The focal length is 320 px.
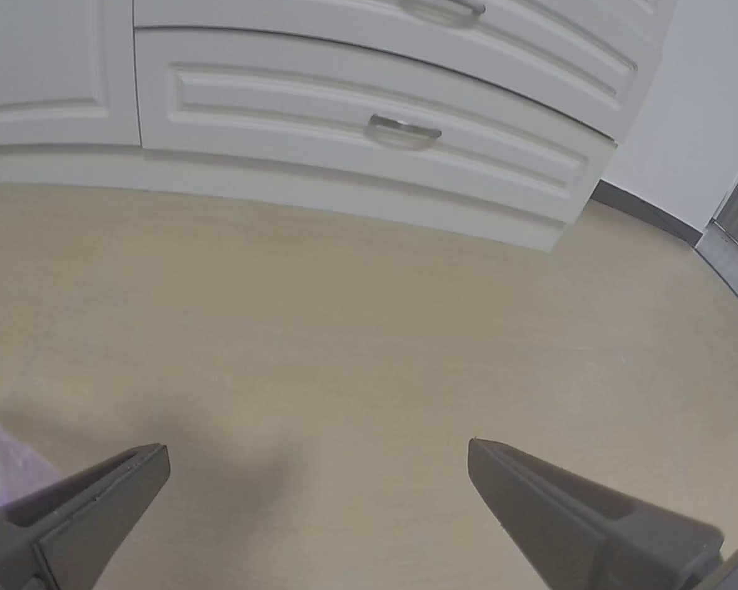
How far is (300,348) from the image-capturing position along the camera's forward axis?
12.82 inches

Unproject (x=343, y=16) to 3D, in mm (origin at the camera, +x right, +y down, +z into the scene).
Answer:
(-18, -344, 323)

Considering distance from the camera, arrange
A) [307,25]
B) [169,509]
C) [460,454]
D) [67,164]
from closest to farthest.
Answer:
[169,509], [460,454], [307,25], [67,164]

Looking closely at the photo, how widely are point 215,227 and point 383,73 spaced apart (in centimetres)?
32.1

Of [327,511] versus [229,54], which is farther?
[229,54]

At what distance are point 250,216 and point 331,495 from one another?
40.2 centimetres

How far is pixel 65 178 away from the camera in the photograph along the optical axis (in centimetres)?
40.1

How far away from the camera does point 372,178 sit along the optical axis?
507 mm

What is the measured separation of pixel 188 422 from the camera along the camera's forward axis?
0.772 feet

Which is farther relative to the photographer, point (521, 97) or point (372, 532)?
point (521, 97)

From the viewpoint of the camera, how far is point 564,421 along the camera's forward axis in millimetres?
351

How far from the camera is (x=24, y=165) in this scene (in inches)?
14.00

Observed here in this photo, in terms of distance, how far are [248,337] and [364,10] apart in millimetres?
415

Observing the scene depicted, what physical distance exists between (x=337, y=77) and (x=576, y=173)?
0.444m

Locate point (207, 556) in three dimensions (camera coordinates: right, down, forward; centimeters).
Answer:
(-10.5, 18.6, 17.0)

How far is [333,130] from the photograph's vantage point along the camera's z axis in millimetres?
437

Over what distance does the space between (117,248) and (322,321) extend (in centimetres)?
29.5

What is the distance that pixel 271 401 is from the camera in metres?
0.275

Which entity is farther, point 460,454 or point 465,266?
point 465,266

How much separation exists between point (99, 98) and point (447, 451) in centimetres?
64.0

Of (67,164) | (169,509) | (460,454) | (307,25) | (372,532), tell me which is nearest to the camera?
(169,509)

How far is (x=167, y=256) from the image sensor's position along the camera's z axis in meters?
0.363

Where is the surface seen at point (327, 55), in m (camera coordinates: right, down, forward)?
(-0.044, -0.311, 0.359)
